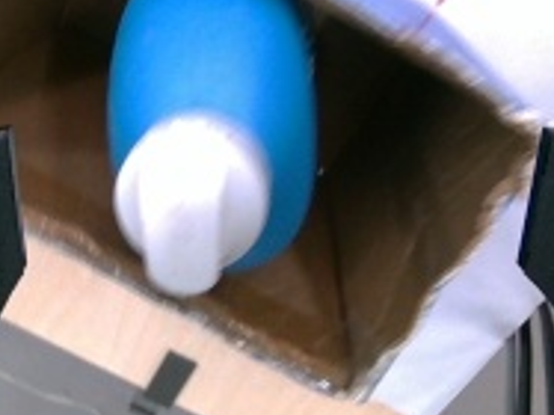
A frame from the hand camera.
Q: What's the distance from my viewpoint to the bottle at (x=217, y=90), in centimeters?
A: That's 13.6 cm.
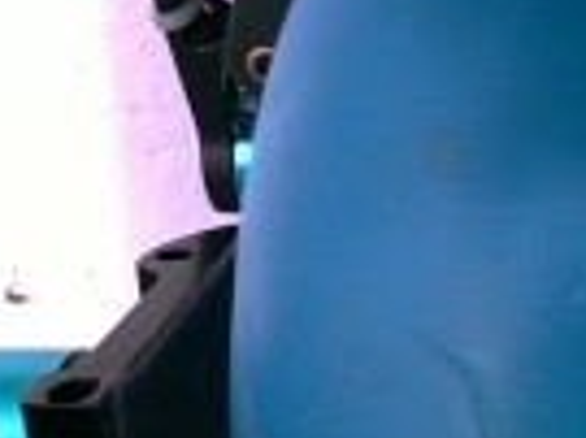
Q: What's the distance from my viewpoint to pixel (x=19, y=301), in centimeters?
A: That's 32.1 cm.
